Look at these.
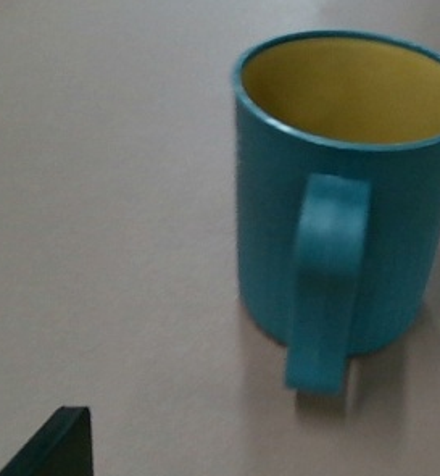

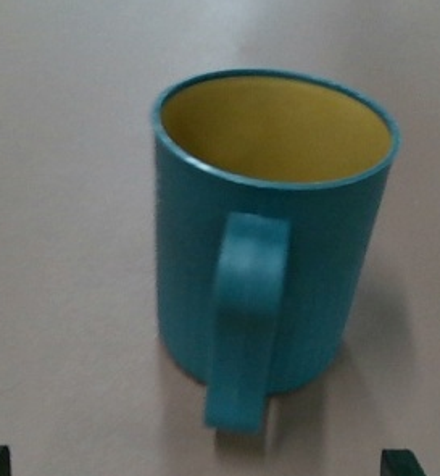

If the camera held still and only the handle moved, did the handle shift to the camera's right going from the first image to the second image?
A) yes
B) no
B) no
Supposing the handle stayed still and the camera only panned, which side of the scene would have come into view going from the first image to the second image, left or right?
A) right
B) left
A) right
